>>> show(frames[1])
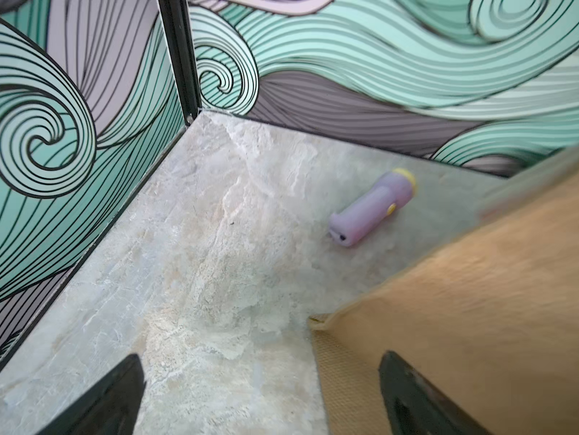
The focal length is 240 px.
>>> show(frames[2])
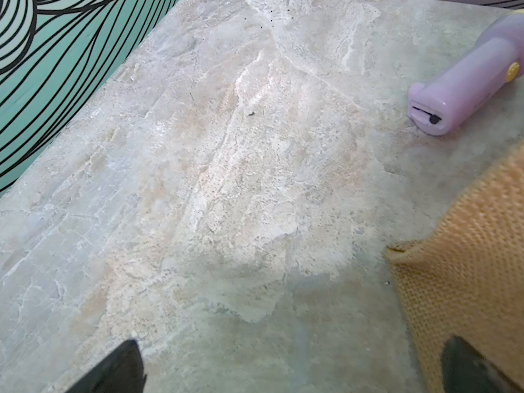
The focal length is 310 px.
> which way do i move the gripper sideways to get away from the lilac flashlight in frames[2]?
Left
